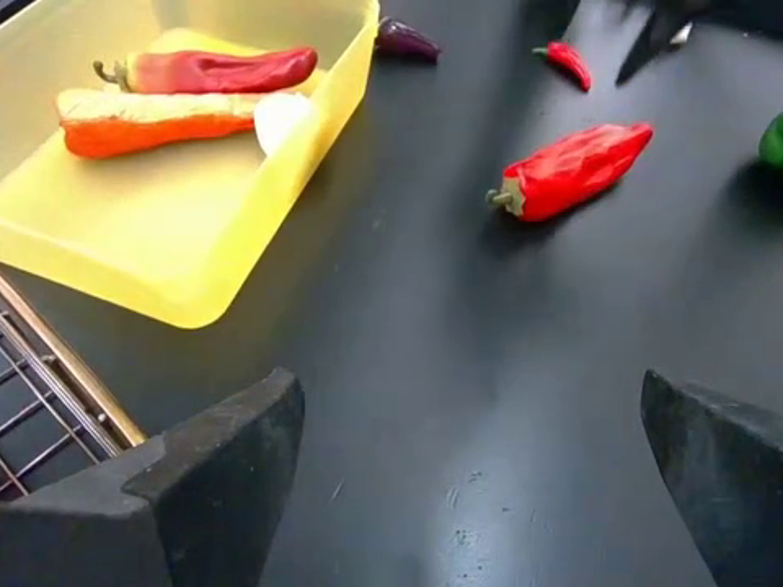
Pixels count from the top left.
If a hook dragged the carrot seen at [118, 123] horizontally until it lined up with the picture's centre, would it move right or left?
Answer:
Right.
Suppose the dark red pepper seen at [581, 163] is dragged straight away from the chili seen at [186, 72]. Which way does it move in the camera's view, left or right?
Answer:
Right.
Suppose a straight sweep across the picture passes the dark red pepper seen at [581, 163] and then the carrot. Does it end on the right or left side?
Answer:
Left.
